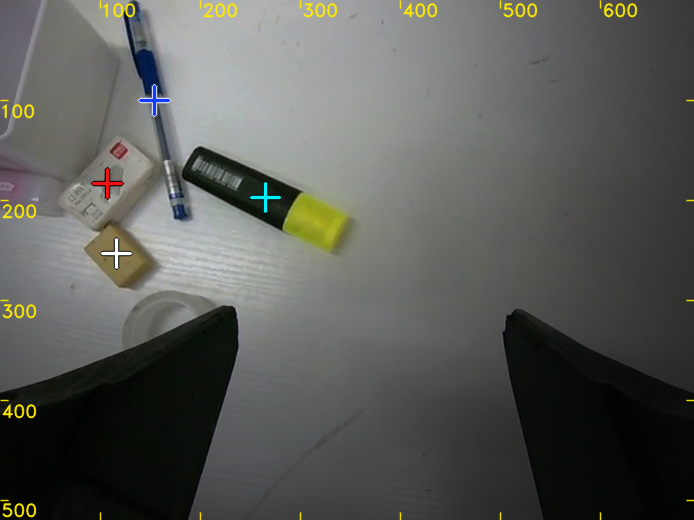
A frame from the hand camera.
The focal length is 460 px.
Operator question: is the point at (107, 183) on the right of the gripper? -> No.
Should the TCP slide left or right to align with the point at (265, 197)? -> left
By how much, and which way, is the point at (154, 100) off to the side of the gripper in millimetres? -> left 145
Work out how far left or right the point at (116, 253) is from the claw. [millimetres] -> left 158
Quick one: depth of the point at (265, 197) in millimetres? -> 280
